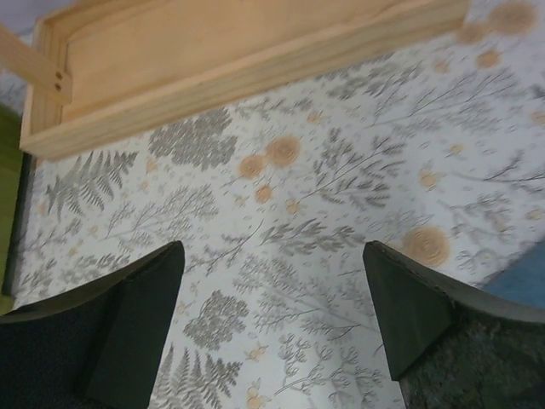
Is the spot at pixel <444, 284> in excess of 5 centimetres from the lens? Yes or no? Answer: Yes
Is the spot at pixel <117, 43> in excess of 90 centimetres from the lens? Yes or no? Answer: No
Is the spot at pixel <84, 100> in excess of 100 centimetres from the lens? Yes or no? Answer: No
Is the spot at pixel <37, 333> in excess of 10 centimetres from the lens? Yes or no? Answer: No
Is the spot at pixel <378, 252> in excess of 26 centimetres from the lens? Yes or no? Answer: No
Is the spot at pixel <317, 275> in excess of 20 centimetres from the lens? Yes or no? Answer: Yes
